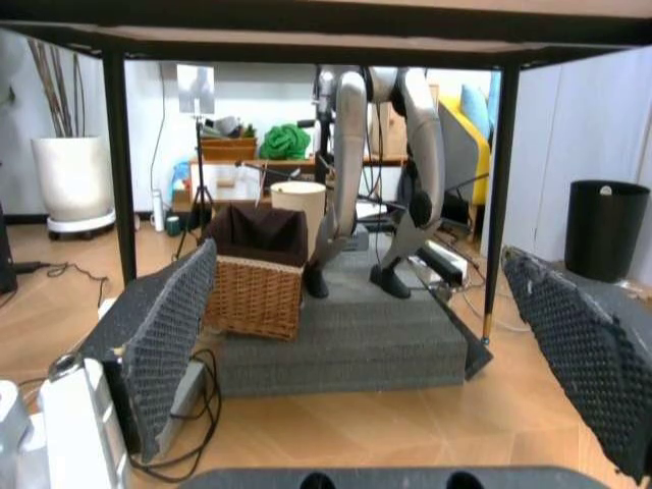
Question: Tell me the distance from the viewpoint to the spot at pixel column 149, row 330.
Answer: 8 centimetres

Question: How much distance separates the camera from the spot at pixel column 490, row 328?
Answer: 131 centimetres

Question: How far away from the viewer does the spot at pixel column 120, row 279 sit?
Answer: 162 centimetres

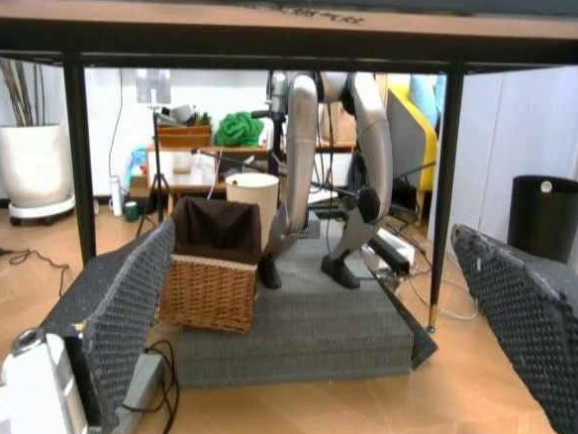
Question: Tell me the distance from the viewpoint to the spot at pixel column 293, row 292.
Answer: 123 centimetres

Question: How much distance separates the camera from the spot at pixel column 54, row 196?
Answer: 208 centimetres

Question: How far away from the viewer does the spot at pixel column 234, row 333 sit?
Answer: 102 centimetres

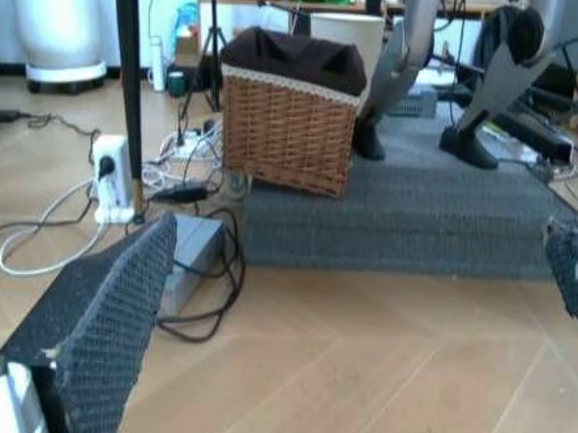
Question: Tell me the distance from the viewpoint to the spot at pixel column 185, row 158.
Answer: 150 centimetres

Question: How much distance separates the camera from the spot at pixel column 158, row 107?
Answer: 208 centimetres

Question: How far away from the viewer does the spot at pixel column 59, row 33 sit?
Answer: 213 centimetres

